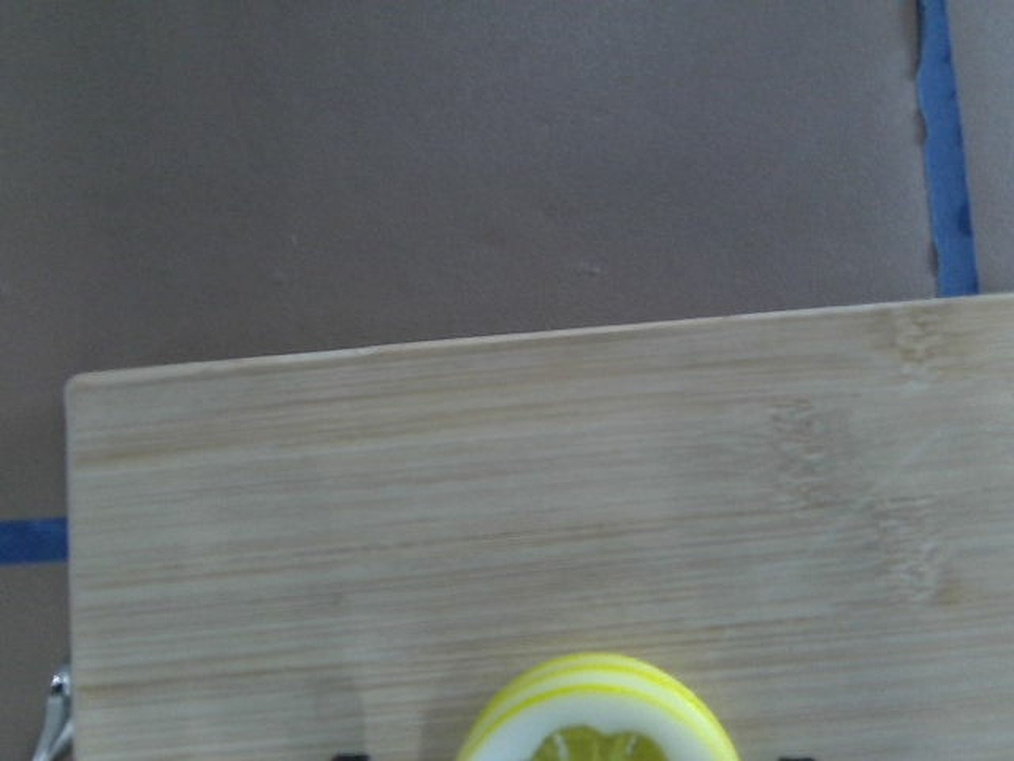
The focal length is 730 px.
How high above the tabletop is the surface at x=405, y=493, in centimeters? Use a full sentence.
Relative to the tabletop, the height of the surface at x=405, y=493 is 1.8 cm.

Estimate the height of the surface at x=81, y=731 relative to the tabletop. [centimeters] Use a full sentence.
Relative to the tabletop, the height of the surface at x=81, y=731 is 1.8 cm.

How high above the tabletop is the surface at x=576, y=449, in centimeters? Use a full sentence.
The surface at x=576, y=449 is 1.8 cm above the tabletop.

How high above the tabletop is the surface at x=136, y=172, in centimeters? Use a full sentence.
Measured up from the tabletop, the surface at x=136, y=172 is at 0.0 cm.

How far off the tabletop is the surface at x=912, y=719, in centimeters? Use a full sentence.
Measured up from the tabletop, the surface at x=912, y=719 is at 1.8 cm.

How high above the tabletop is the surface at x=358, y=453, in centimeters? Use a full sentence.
Measured up from the tabletop, the surface at x=358, y=453 is at 1.8 cm.

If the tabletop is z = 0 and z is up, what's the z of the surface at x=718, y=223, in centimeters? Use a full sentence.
Measured up from the tabletop, the surface at x=718, y=223 is at 0.0 cm.

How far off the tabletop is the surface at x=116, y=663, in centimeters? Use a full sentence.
Relative to the tabletop, the height of the surface at x=116, y=663 is 1.8 cm.

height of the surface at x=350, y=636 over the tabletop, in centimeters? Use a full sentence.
Relative to the tabletop, the height of the surface at x=350, y=636 is 1.8 cm.

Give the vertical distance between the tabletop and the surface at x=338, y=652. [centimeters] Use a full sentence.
Measured up from the tabletop, the surface at x=338, y=652 is at 1.8 cm.

